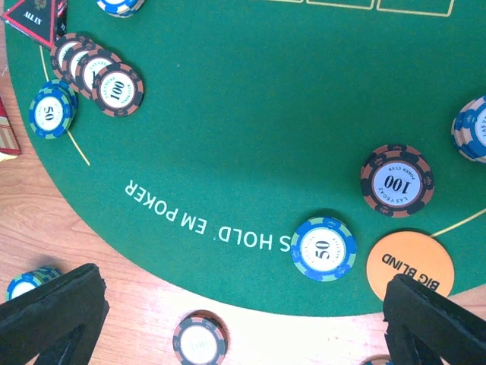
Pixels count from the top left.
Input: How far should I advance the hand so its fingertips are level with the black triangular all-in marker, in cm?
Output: 20 cm
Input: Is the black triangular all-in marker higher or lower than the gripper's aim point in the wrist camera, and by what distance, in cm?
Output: up: 9 cm
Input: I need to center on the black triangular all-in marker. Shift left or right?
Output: left
